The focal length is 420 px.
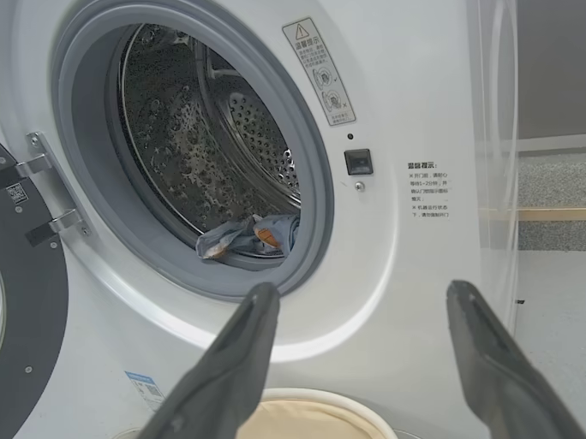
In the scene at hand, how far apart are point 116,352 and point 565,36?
1.174 metres

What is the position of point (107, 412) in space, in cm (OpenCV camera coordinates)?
(-37.7, 39.6, 90.9)

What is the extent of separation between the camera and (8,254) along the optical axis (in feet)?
1.681

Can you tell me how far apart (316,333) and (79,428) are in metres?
0.667

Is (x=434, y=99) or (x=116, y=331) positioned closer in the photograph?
(x=434, y=99)

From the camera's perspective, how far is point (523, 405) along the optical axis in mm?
64

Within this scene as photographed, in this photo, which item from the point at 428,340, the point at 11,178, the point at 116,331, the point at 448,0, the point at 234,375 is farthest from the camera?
the point at 116,331

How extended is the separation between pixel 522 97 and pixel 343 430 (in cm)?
98.5

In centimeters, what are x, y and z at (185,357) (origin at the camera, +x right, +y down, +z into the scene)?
(-14.8, 19.2, 60.9)

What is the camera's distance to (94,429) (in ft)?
2.852

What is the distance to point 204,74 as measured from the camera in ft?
2.472

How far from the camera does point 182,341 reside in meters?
0.593

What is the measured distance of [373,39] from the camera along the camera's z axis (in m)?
0.283

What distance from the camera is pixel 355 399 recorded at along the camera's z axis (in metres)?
0.480

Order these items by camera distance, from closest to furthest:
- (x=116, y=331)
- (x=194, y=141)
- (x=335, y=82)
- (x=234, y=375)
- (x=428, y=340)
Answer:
(x=234, y=375) < (x=335, y=82) < (x=428, y=340) < (x=116, y=331) < (x=194, y=141)

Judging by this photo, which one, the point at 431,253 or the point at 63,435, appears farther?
the point at 63,435

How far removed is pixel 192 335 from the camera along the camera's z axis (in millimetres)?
586

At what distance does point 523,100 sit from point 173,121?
87.9 centimetres

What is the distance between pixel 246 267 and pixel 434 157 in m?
0.333

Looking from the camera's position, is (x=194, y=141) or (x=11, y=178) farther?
(x=194, y=141)

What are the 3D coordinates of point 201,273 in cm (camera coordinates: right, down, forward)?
(-11.5, 7.0, 56.2)

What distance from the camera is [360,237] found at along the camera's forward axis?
391 millimetres

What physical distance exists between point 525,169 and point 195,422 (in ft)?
3.859
